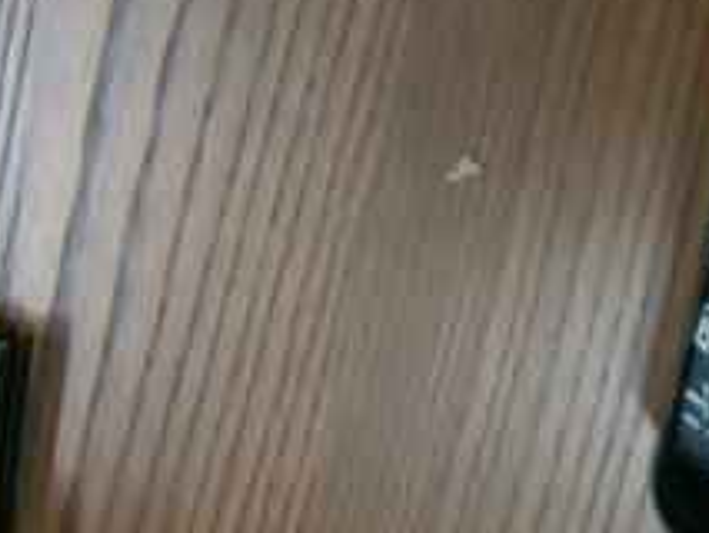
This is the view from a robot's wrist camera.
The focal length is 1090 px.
I'd like the distance from the camera to the point at (4, 381). In cm, please. No need to be exact. 32
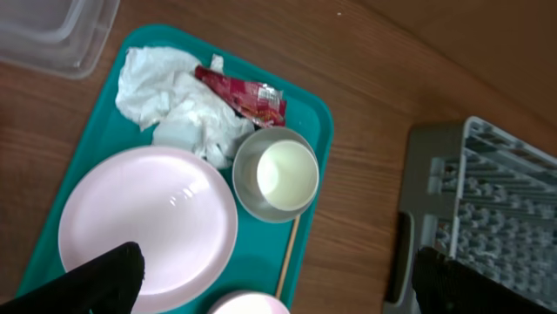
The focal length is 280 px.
I'd like the distance from the camera to the point at (196, 160). In cm, please. No need to be exact. 34
